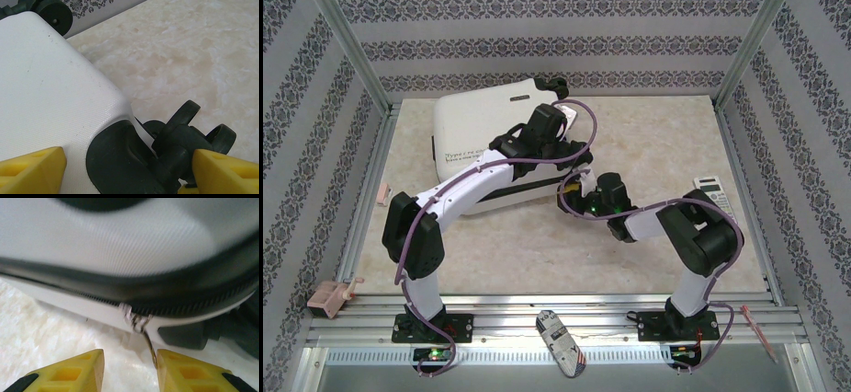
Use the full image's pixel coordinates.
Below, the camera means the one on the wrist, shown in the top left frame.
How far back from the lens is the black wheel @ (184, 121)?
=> 12.7 centimeters
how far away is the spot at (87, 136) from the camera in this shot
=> 9.9 centimeters
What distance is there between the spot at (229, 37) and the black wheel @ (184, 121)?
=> 36.3 centimeters
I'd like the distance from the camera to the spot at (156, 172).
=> 10.2 centimeters
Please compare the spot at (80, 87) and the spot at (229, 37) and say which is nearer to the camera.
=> the spot at (80, 87)
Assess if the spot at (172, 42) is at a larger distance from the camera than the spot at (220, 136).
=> yes
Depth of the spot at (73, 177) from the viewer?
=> 9.7 centimeters
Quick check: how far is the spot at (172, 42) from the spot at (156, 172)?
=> 35.5 centimeters
